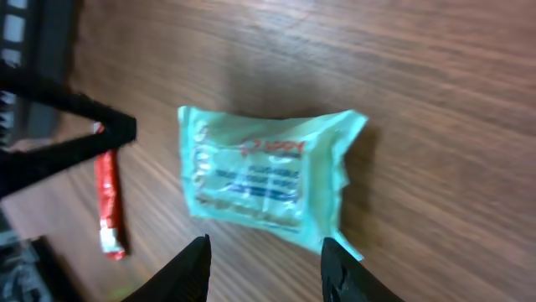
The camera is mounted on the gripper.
**From the camera's view, which side of the gripper, left or right, is opposite the side the red wrapper is on?
A. right B. left**
A

**Pushing the red wrapper over toward the teal packet at (265, 179): left or right, camera view?
A. left B. right**
B

**Dragging both straight at the camera, does the teal packet at (265, 179) reach it before the red wrapper?
A. no B. yes**
B

**Leaving out the nearer of the red wrapper and the teal packet at (265, 179) to the camera, is the red wrapper the one left?
A. yes B. no**
A

